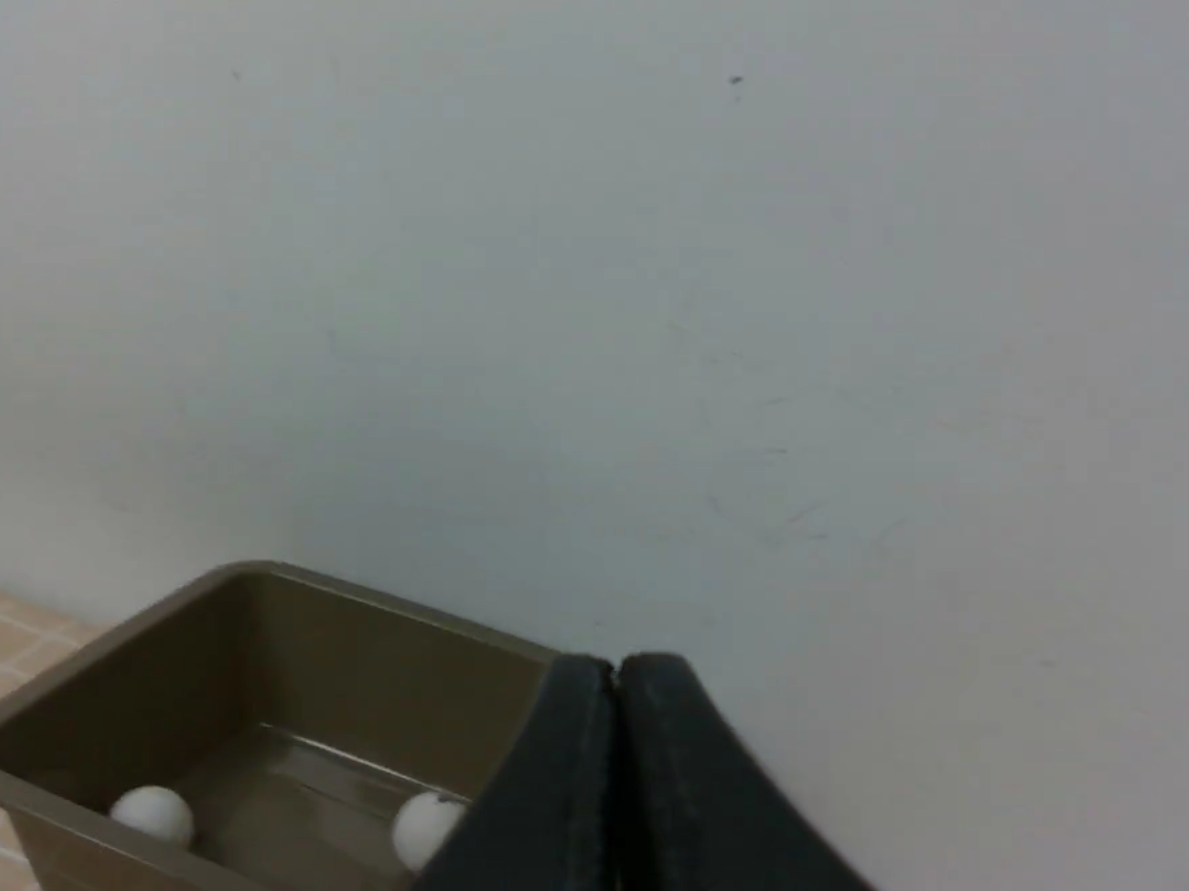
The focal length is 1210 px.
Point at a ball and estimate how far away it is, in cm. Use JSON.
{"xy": [159, 801], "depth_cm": 59.7}
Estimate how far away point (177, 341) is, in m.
0.715
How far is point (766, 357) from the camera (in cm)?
57.3
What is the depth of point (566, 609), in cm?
65.8
